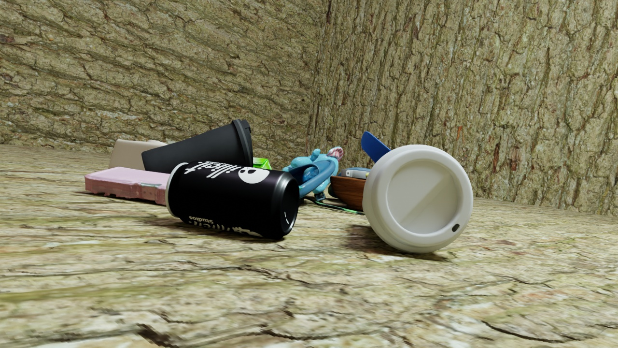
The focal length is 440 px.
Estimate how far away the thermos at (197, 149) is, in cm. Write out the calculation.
Opposite edges: (141, 153), (252, 144)
Actual size across the view ≈ 22.8 cm
Apparent size = √((252 - 141)² + (153 - 144)²) = 111 px
Depth = focal length · actual size / apparent size = 440 · 22.8 / 111 = 90.4 cm
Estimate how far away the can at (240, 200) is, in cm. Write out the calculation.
Opposite edges: (166, 187), (298, 208)
Actual size across the view ≈ 16.1 cm
Apparent size = √((298 - 166)² + (208 - 187)²) = 134 px
Depth = focal length · actual size / apparent size = 440 · 16.1 / 134 = 52.9 cm
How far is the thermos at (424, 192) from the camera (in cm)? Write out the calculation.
Opposite edges: (362, 198), (473, 198)
Actual size across the view ≈ 15.5 cm
Apparent size = 473 - 362 = 111 px
Depth = focal length · actual size / apparent size = 440 · 15.5 / 111 = 61.4 cm
